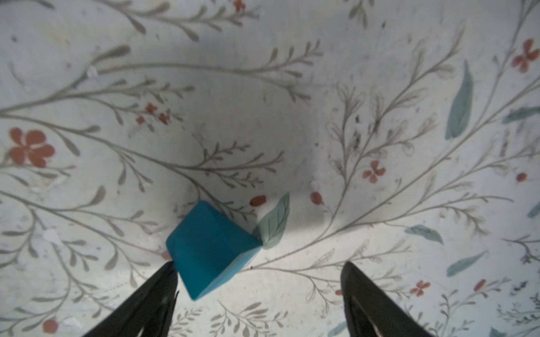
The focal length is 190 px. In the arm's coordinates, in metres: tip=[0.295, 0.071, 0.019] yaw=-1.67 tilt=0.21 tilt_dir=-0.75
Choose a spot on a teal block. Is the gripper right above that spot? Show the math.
Teal block: pixel (209, 248)
Where the gripper would land: (255, 255)
Gap right in the image ≈ -0.023 m
Gap up in the image ≈ 0.018 m
Image right, in the arm's axes = (cos(yaw), sin(yaw)) = (cos(-1.67), sin(-1.67)) = (-0.099, -0.995)
Image up, in the arm's axes = (-sin(yaw), cos(yaw)) = (0.995, -0.099)
Move = gap right * image right + gap up * image up = -0.023 * (-0.099, -0.995) + 0.018 * (0.995, -0.099) = (0.020, 0.021) m
Goal = tip + move = (0.295, 0.071) + (0.020, 0.021) = (0.315, 0.092) m
Length of the move = sqrt(0.020^2 + 0.021^2) = 0.029 m
Lined up (within 0.02 m)? 0.029 >= 0.02, so no
